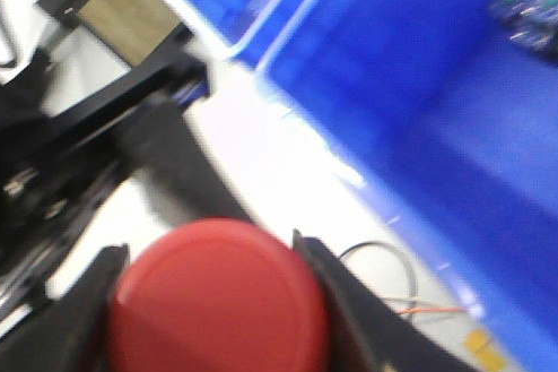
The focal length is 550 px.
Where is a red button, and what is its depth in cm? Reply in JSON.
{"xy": [218, 325], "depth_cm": 8.9}
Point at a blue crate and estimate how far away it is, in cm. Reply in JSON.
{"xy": [393, 58], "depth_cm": 48.2}
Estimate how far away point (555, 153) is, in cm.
39.9
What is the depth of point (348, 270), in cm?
9.6
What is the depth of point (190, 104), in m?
0.197
